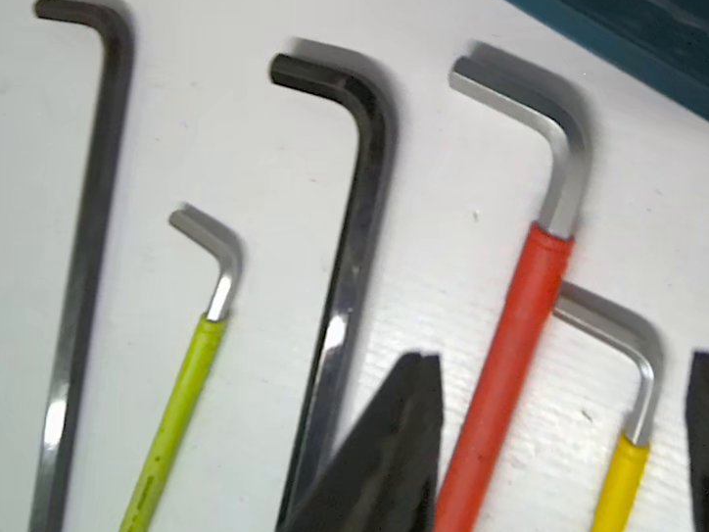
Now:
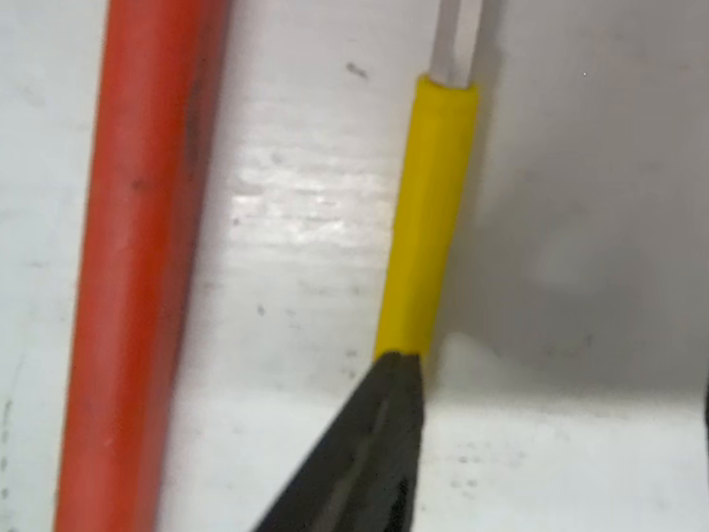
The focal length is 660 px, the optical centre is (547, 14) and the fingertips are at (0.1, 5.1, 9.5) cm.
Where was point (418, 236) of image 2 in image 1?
[606, 524]
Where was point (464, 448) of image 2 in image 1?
out of view
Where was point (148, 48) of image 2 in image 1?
[497, 390]
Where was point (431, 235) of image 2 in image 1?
[612, 528]
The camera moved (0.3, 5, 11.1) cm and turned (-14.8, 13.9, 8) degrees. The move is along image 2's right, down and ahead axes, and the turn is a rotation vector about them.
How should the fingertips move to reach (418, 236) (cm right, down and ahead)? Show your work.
In image 1: (606, 524)
Lens distortion: small, but non-square pixels can throw off triangulation
Depth ≈ 10.1 cm
Right of the camera ≈ -2.0 cm
Down from the camera ≈ 3.2 cm
From the fingertips = (right, down, depth) - fingertips = (-2.0, 3.2, 10.1) - (0.1, 5.1, 9.5) = (-2.1, -1.9, 0.6) cm
Between the fingers? maybe
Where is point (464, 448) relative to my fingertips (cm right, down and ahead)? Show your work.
In image 1: out of view, so can't triangulate
Depth ≈ 11.5 cm
Right of the camera ≈ -1.5 cm
Down from the camera ≈ 7.1 cm
From the fingertips = (right, down, depth) - fingertips = (-1.5, 7.1, 11.5) - (0.1, 5.1, 9.5) = (-1.6, 2.0, 2.0) cm
Between the fingers? no
